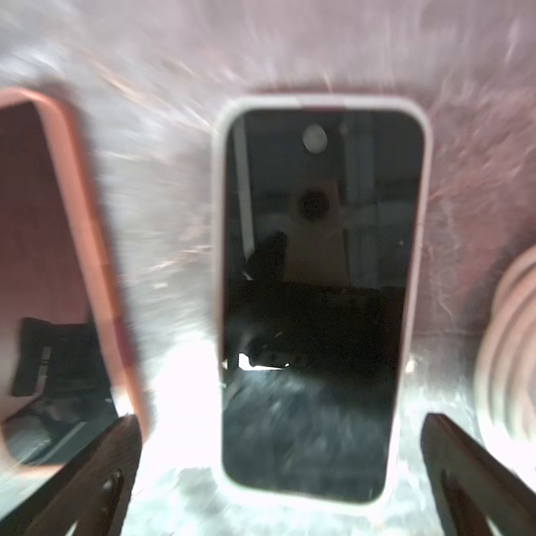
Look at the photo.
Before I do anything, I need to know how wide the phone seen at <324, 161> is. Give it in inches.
3.1 in
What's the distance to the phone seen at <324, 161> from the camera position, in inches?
4.4 in
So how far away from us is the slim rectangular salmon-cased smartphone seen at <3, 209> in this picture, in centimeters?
12.9 cm
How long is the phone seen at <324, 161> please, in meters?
0.156 m
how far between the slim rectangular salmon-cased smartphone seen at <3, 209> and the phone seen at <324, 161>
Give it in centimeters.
13.8 cm
